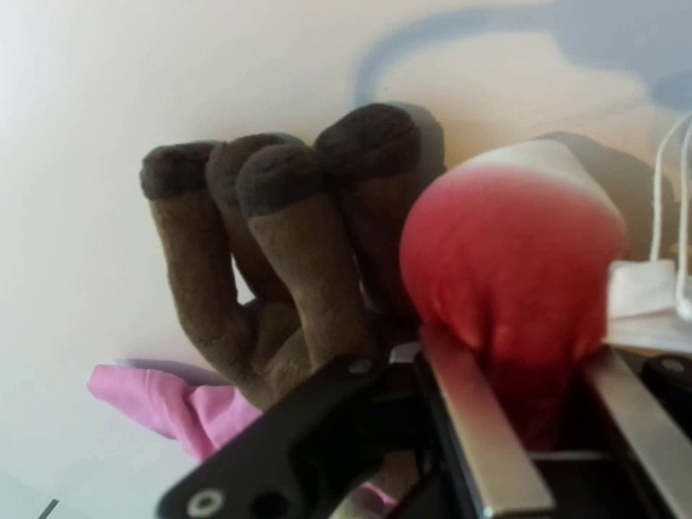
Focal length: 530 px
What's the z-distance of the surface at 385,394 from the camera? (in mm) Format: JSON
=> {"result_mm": 115}
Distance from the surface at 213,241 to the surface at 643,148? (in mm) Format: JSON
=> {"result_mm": 128}
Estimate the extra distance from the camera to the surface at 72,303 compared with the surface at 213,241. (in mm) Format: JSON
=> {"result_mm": 158}
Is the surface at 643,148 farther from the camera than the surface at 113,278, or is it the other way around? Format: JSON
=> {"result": "surface at 113,278"}
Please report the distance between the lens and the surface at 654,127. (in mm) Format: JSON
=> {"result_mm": 140}
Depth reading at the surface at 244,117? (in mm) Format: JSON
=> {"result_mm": 192}
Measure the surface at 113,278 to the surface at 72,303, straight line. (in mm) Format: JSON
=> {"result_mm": 48}
